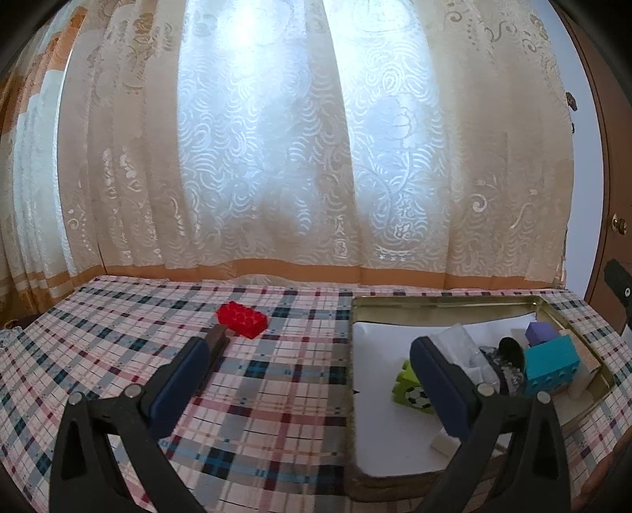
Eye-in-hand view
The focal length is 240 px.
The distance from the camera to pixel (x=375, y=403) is 17.2 cm.
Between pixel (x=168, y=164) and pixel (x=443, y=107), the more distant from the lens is pixel (x=168, y=164).
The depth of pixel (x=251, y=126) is 33.4 cm.
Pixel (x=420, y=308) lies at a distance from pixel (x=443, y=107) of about 28.3 cm.
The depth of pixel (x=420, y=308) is 25.7 cm.
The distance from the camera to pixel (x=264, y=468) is 12.6 cm.
